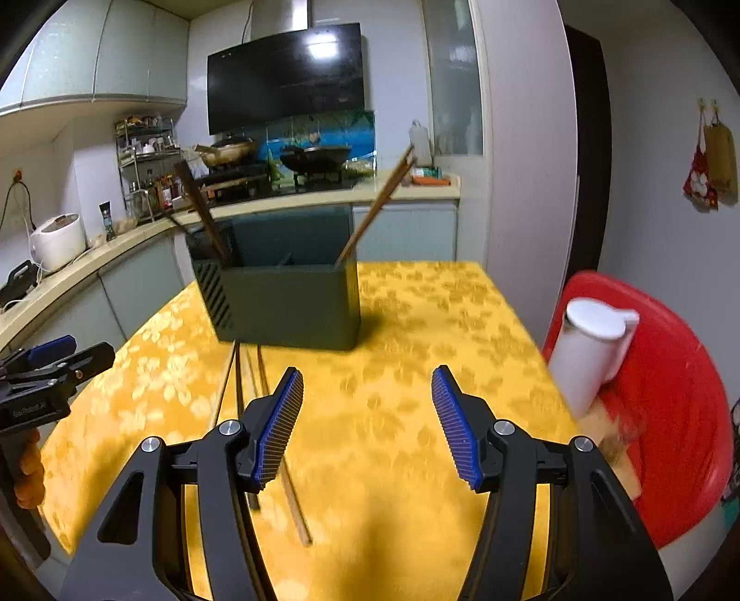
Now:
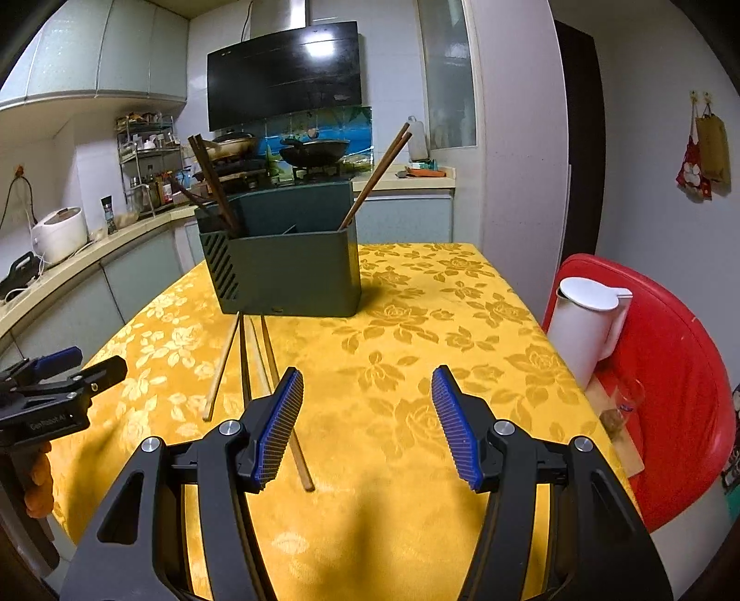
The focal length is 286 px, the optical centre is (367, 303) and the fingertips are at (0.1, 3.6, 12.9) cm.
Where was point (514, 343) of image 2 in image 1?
[518, 385]
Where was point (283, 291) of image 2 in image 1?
[279, 324]
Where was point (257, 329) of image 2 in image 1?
[253, 363]
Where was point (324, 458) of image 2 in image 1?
[322, 508]
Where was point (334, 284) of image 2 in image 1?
[332, 317]
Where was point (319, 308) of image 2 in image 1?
[317, 340]
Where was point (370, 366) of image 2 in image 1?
[369, 411]
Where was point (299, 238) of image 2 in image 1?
[294, 272]
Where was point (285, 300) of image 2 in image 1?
[282, 332]
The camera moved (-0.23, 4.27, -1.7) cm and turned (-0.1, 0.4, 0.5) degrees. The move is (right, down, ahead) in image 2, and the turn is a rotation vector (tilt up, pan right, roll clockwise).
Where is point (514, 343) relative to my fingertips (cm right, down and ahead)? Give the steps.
Same point in image 1: (518, 385)
Lens distortion: too large to triangulate
Estimated depth: about 29.0 cm
Right of the camera: about 16.7 cm
Down from the camera: about 4.6 cm
From the fingertips = (right, down, depth) - fingertips = (16.7, 4.6, 29.0) - (0.1, 3.6, 12.9) = (16.6, 1.0, 16.1) cm
If I closed now, would that point be between the fingertips? no
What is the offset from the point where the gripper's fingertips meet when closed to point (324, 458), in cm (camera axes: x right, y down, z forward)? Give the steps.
Same point in image 1: (322, 508)
Lens distortion: too large to triangulate
Estimated depth: about 18.9 cm
Right of the camera: about -3.2 cm
Down from the camera: about 11.6 cm
From the fingertips = (right, down, depth) - fingertips = (-3.2, 11.6, 18.9) - (0.1, 3.6, 12.9) = (-3.3, 8.0, 6.0) cm
If I closed now, would that point be between the fingertips? no
